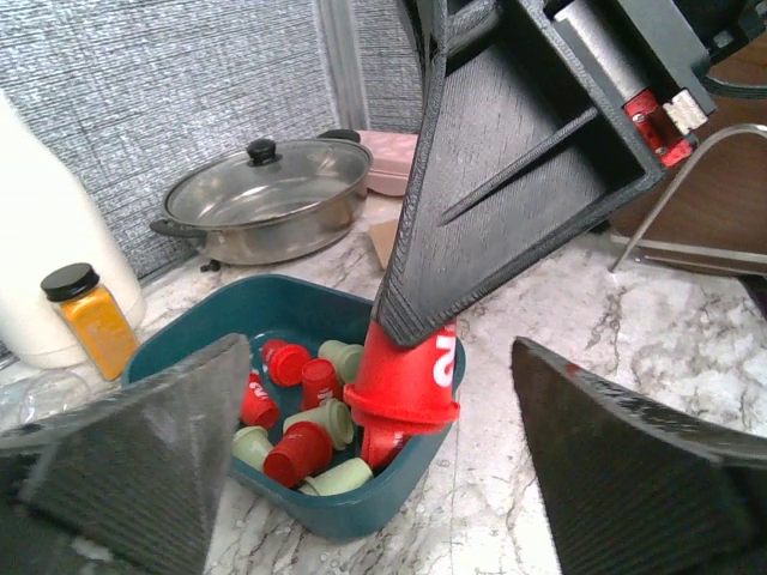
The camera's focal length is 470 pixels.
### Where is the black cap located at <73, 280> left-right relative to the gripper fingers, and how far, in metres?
That's 0.258 m left.

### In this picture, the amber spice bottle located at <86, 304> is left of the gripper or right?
Left, that's it.

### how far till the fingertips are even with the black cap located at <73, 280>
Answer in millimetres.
Roughly 177 mm ahead of the tips.

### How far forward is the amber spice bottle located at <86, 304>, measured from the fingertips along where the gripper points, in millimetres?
Still 167 mm.

